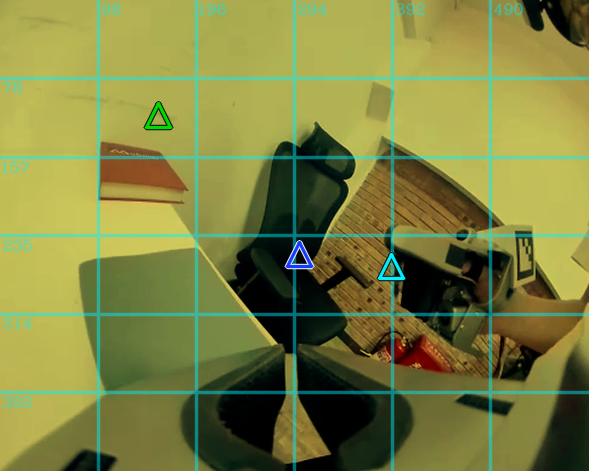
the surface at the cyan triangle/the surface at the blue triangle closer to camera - The surface at the blue triangle
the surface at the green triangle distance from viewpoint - 384 mm
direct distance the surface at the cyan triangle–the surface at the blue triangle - 696 mm
